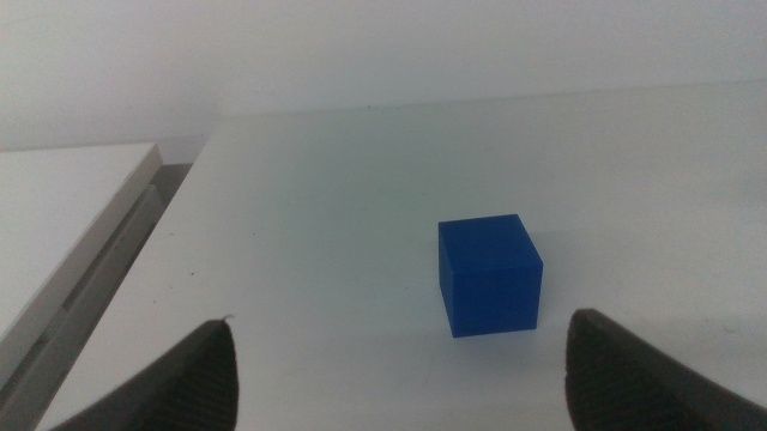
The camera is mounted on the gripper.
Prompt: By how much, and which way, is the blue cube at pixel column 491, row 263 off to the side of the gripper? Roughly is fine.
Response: 55 mm to the right.

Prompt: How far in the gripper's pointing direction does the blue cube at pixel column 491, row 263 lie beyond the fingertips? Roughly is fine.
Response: Approx. 163 mm.

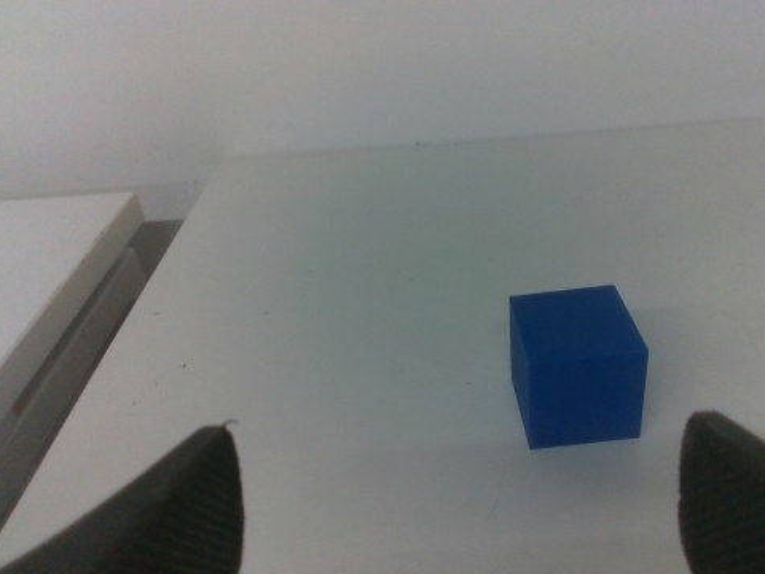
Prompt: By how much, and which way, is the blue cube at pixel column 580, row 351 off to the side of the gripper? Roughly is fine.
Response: 55 mm to the right.

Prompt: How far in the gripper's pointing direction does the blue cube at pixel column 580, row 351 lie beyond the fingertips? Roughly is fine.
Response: Approx. 163 mm.

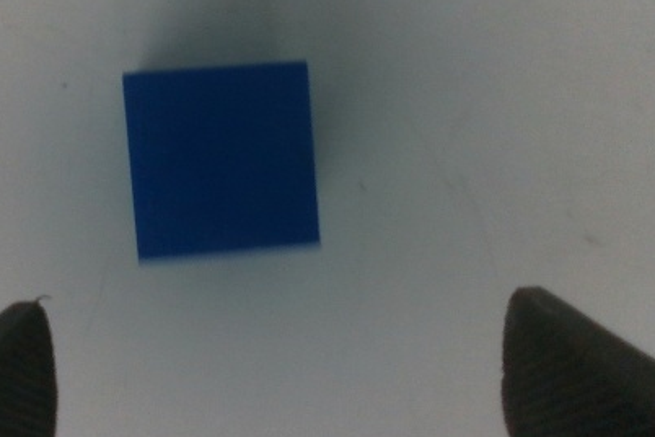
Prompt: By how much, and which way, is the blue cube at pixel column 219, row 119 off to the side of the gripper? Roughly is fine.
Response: 13 mm to the left.

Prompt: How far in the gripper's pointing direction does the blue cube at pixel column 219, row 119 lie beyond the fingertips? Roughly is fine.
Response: Approx. 84 mm.

